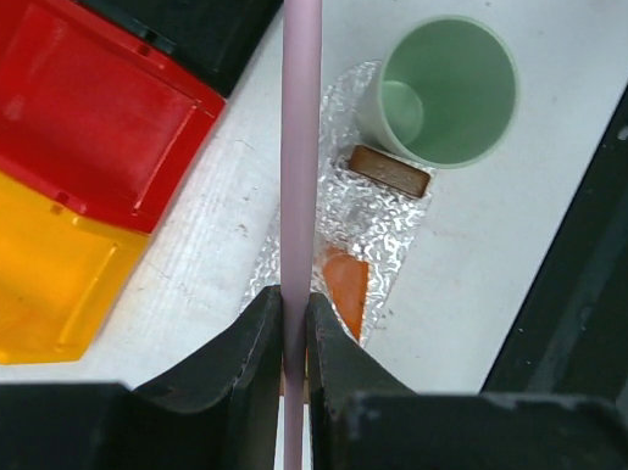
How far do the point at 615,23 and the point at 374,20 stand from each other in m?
0.21

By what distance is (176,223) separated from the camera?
1.331 ft

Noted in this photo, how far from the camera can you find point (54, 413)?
0.105 ft

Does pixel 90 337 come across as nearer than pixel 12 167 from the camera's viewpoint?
No

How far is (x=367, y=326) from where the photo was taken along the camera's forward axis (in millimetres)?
436

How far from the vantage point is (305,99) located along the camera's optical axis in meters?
0.12

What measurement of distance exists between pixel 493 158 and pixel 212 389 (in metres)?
0.40

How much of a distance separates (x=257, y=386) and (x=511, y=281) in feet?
1.32

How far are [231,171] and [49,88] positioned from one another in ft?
0.51

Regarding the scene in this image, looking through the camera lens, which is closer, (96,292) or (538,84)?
(96,292)

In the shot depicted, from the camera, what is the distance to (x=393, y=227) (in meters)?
0.42

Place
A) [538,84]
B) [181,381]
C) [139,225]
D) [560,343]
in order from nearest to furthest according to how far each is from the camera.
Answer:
[181,381], [139,225], [538,84], [560,343]

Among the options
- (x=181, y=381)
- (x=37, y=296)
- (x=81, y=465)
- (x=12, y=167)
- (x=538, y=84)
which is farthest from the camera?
(x=538, y=84)

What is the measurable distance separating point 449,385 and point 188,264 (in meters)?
0.27

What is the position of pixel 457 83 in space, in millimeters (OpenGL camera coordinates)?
(102, 107, -341)

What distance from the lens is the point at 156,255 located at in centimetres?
40.8

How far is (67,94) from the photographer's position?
38.1cm

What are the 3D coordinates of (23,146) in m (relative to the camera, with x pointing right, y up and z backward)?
(-0.219, 0.066, -0.358)

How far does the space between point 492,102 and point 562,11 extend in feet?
0.60

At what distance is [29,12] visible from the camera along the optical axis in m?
0.37

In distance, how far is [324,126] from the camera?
15.95 inches

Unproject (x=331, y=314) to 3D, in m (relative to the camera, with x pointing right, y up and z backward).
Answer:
(0.004, -0.020, -0.119)

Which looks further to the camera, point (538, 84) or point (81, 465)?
point (538, 84)
